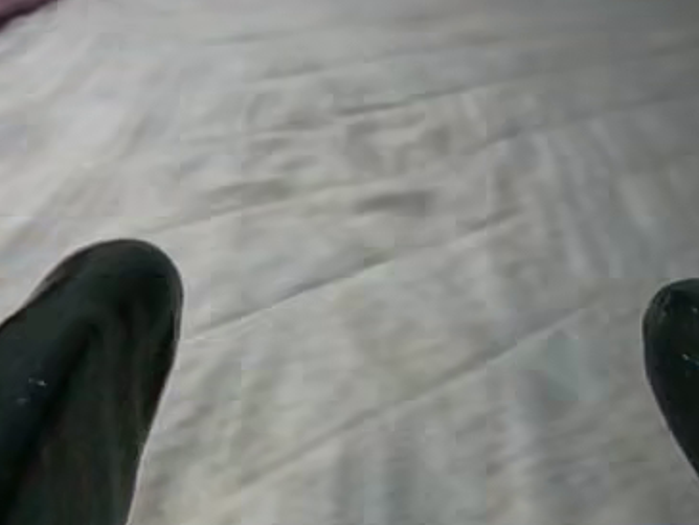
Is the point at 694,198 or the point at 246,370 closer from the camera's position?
the point at 246,370

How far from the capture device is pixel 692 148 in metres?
0.722

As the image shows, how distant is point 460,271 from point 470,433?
0.141m

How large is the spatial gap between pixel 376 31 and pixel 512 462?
0.613 metres

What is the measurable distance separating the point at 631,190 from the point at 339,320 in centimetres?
31.2

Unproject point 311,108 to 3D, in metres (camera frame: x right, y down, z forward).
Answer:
(-0.034, -0.134, 0.675)

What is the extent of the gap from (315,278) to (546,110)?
14.94 inches

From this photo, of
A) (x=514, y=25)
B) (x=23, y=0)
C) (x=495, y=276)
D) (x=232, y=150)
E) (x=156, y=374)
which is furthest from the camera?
(x=514, y=25)

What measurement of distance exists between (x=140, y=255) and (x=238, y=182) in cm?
46.2

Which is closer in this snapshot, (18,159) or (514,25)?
(18,159)

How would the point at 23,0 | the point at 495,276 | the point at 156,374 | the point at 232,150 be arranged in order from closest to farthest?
1. the point at 156,374
2. the point at 495,276
3. the point at 232,150
4. the point at 23,0

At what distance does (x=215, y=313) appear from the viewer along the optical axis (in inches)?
17.02

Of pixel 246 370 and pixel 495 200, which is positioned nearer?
pixel 246 370

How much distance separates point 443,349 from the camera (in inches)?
16.89

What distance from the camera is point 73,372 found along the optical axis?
70 mm

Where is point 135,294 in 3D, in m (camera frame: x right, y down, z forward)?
(-0.024, 0.004, 0.090)

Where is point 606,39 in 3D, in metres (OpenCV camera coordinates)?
(0.322, -0.281, 0.967)

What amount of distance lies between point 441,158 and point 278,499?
0.362 metres

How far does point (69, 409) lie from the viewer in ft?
0.223

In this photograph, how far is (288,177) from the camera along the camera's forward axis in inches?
22.43

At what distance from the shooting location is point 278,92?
69.3 cm

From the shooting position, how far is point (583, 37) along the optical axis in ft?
3.144

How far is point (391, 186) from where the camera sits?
1.899 feet
